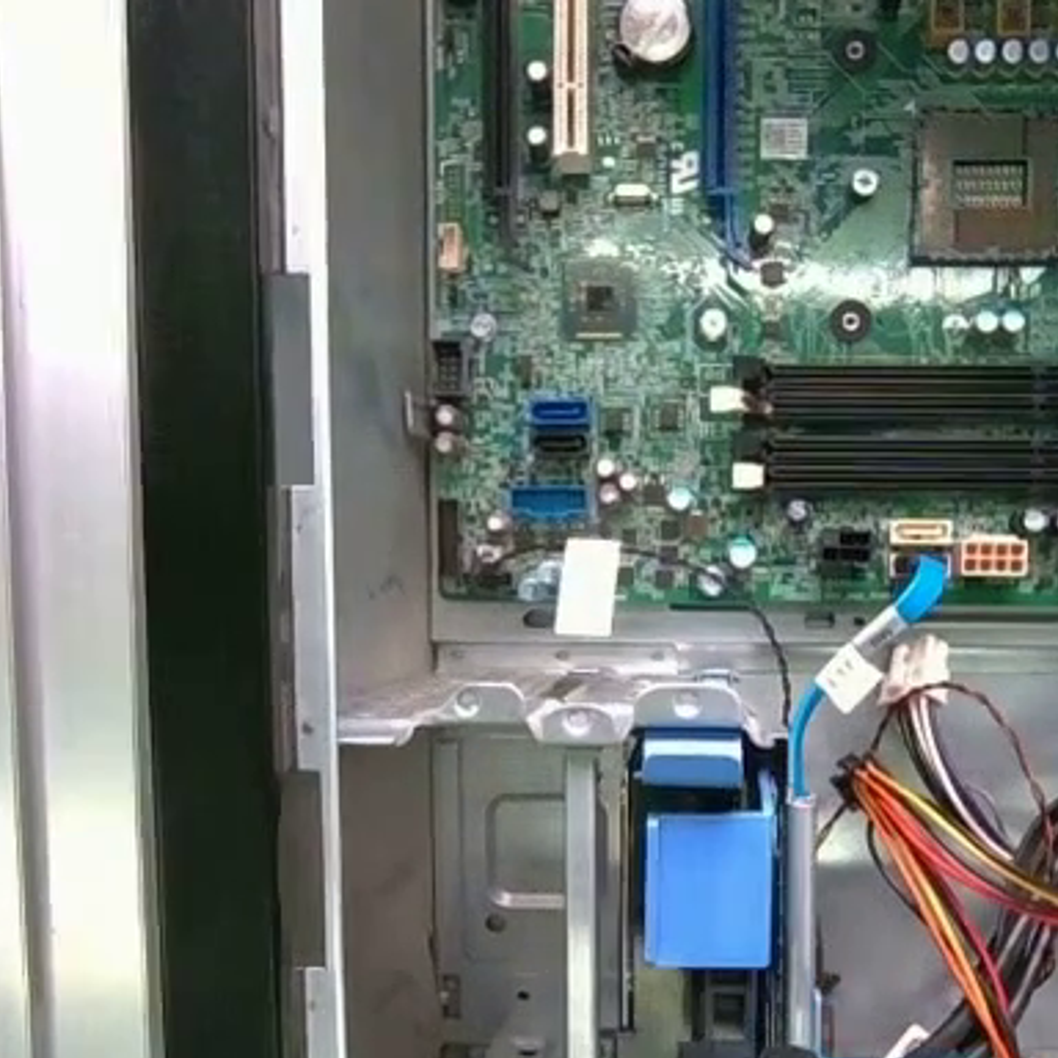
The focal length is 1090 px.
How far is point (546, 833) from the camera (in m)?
0.340
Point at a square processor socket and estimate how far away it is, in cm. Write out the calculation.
Position in the image: (987, 166)
Edge pixels: (986, 259), (992, 116)
Size in pixels = sqrt((992 - 986)**2 + (259 - 116)**2) = 143 px
True size ~ 4.0 cm
Distance from the camera = focal length * true size / size in pixels = 1090 * 4.0 / 143 = 30.5 cm
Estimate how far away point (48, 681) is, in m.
0.344
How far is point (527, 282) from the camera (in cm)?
31.1
